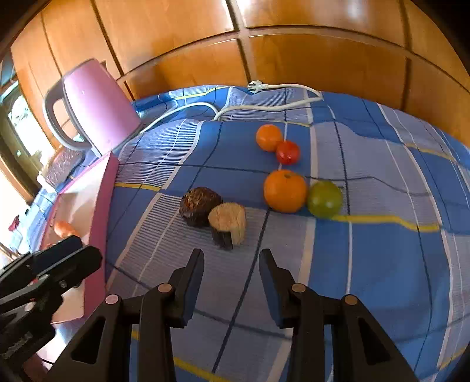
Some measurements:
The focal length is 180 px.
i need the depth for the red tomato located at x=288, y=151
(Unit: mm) 187 millimeters
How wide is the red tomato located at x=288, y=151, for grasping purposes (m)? 0.03 meters
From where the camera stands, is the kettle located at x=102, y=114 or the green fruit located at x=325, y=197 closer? the green fruit
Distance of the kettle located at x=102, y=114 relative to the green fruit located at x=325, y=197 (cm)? 41 centimeters
